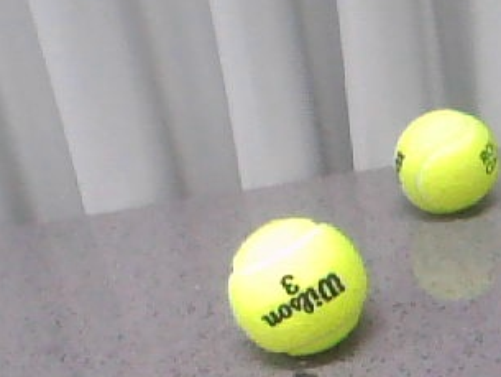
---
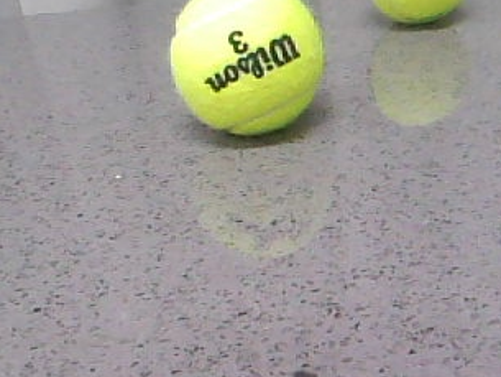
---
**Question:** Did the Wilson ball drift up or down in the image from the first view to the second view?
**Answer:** up

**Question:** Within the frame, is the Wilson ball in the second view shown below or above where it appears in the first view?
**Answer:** above

